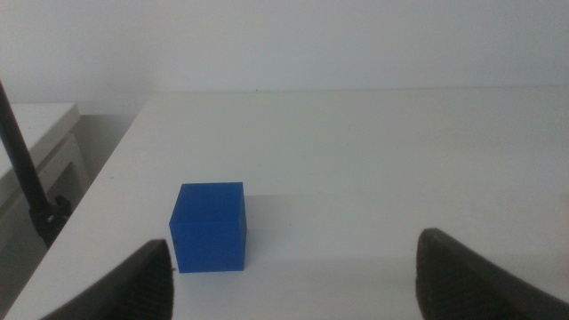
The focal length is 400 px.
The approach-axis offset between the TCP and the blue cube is 15.9cm.
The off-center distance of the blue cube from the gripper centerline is 6.0cm to the left.
